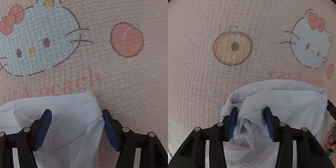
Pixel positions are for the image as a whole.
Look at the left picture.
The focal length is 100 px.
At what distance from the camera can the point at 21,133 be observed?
0.199ft

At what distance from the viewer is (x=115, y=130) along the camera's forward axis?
7.7 centimetres

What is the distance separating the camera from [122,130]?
7.5 centimetres

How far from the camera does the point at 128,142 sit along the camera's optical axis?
5.8 cm

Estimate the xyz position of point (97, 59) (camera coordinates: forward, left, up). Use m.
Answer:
(0.149, -0.023, 0.039)

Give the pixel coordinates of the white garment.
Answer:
[71,117]

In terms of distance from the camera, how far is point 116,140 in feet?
0.221

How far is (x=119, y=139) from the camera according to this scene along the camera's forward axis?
0.067m

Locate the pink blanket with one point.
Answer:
[139, 86]

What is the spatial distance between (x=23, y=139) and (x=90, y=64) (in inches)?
5.26

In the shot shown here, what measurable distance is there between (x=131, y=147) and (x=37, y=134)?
0.079m

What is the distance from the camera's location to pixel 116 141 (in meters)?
0.067

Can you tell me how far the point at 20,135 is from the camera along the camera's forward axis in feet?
0.190

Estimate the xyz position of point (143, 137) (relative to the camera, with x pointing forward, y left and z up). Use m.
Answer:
(0.065, -0.056, -0.049)
